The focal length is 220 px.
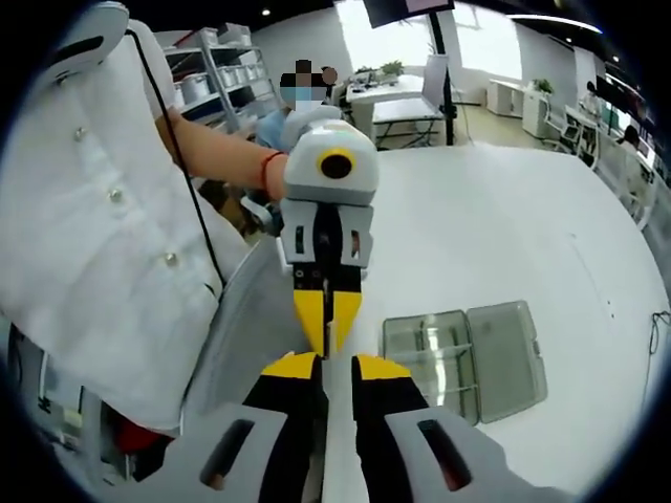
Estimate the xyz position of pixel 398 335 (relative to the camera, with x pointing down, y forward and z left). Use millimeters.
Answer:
(118, 304, -92)

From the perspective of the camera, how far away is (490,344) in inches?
9.10

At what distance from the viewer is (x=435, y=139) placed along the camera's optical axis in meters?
2.067

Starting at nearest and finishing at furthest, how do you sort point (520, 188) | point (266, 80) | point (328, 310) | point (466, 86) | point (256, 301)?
point (328, 310), point (256, 301), point (520, 188), point (266, 80), point (466, 86)

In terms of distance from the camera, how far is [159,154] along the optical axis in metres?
0.182

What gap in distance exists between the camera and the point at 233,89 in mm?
1594

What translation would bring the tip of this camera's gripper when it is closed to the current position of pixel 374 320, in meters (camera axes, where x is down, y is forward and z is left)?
(0.038, 0.207, -0.056)

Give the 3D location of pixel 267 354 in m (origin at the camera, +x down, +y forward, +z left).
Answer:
(0.132, 0.267, 0.092)

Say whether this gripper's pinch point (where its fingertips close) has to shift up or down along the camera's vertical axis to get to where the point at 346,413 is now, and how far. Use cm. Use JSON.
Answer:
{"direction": "down", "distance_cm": 15.3}

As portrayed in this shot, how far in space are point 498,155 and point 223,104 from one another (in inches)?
81.15

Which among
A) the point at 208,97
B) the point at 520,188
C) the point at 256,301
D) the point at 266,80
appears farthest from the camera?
the point at 266,80

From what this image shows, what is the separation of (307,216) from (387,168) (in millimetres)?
529

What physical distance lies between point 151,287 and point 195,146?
0.771ft

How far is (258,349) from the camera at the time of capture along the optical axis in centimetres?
26.0

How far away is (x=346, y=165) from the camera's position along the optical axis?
14.9 cm

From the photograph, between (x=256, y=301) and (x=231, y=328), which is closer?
(x=231, y=328)

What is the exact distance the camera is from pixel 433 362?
0.264 metres

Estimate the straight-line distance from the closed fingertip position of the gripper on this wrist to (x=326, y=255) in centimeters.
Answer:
8.7

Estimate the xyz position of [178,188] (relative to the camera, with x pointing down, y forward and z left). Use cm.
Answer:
(-8.1, 20.6, 18.8)

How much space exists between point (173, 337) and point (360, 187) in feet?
0.722

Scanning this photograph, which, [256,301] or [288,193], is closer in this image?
[288,193]

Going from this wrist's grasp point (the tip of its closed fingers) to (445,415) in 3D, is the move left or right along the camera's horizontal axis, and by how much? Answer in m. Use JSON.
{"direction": "right", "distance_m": 0.031}

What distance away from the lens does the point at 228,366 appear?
0.220 meters

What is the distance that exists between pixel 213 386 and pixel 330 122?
0.953ft

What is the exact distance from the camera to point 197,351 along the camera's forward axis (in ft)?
0.612

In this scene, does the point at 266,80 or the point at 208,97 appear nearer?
the point at 208,97

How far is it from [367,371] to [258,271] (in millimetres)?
232
